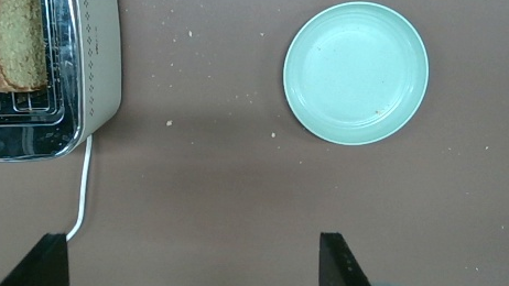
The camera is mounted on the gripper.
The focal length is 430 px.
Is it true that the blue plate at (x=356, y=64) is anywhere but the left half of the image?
yes
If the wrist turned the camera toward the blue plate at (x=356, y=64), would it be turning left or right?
right
